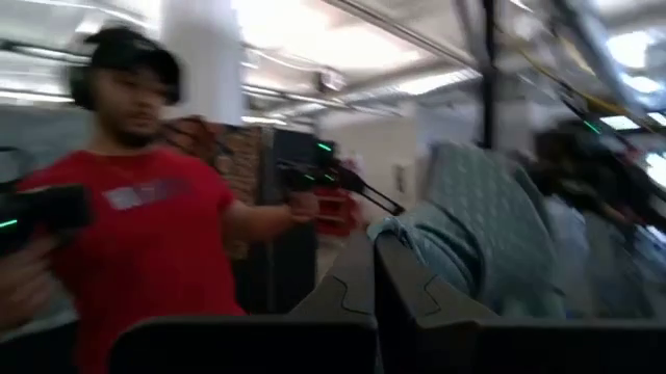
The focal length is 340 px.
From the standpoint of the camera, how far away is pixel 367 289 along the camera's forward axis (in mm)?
69

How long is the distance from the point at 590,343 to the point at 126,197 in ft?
2.206

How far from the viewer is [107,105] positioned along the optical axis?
1.940 ft

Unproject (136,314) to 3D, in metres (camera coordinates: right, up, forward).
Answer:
(-0.339, -0.214, 0.572)

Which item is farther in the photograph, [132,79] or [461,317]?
[132,79]

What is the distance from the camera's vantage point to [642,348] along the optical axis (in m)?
0.034

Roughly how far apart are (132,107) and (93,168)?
12.7cm

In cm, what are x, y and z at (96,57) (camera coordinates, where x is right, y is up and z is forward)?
(-41.9, 23.1, 58.6)

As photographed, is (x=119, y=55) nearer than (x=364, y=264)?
No

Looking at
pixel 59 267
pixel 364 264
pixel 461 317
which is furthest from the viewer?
pixel 59 267

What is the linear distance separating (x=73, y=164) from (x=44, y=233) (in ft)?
0.929

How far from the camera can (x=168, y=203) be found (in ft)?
2.064

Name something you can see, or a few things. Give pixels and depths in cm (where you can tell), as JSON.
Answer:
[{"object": "cloth", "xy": [479, 234]}, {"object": "red T-shirt", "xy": [156, 239], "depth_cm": 59.6}]

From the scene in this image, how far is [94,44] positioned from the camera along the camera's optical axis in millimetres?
590

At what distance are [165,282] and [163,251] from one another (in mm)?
54

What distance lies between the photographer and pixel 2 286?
313 mm

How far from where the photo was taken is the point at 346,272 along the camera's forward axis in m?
0.075

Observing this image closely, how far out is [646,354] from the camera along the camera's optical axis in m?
0.034
